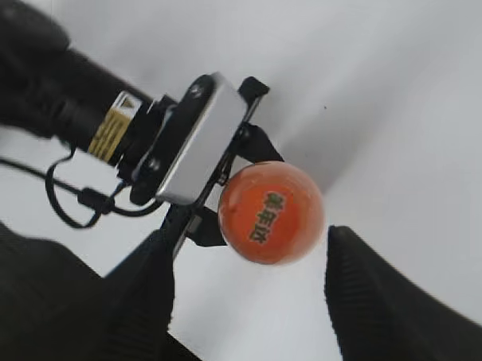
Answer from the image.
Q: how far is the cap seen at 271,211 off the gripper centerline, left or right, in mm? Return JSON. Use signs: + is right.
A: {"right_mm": 8}
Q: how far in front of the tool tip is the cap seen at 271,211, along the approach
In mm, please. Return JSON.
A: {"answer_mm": 43}
